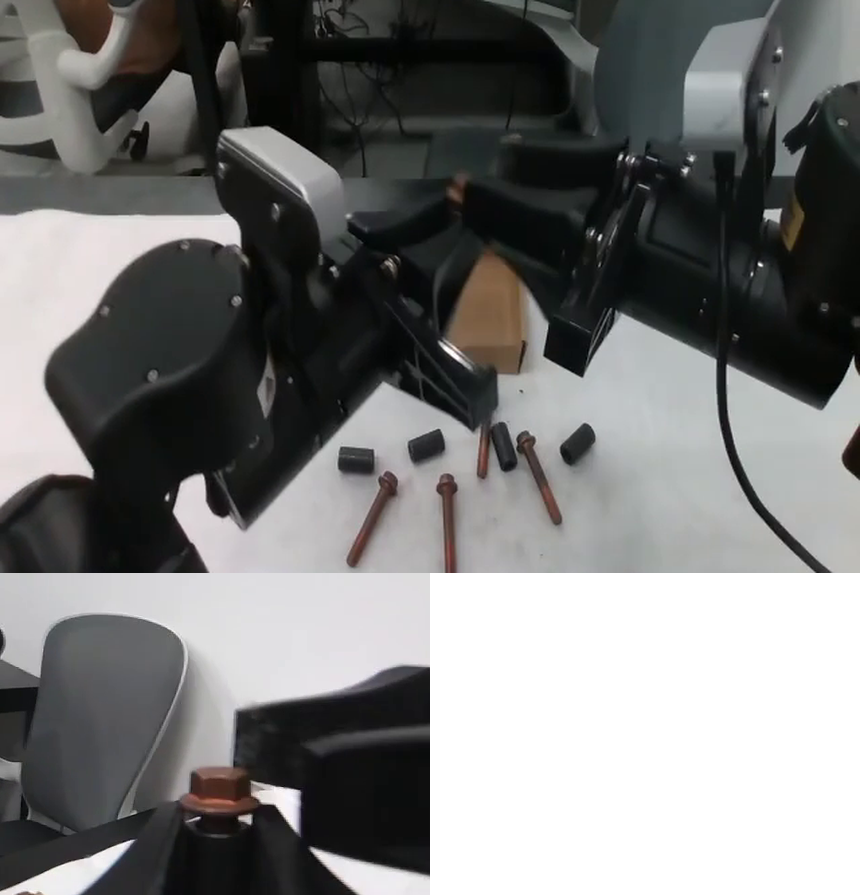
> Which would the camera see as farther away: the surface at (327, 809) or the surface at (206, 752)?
The surface at (206, 752)
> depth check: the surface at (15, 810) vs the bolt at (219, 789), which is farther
The surface at (15, 810)
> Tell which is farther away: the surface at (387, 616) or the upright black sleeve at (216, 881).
The surface at (387, 616)
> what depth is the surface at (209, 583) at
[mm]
Approximately 873 millimetres
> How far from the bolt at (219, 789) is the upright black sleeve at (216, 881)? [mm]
Approximately 20 millimetres
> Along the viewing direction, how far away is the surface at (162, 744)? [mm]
Approximately 1044 millimetres
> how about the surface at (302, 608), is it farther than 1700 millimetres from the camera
No
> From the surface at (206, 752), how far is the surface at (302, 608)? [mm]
Approximately 362 millimetres
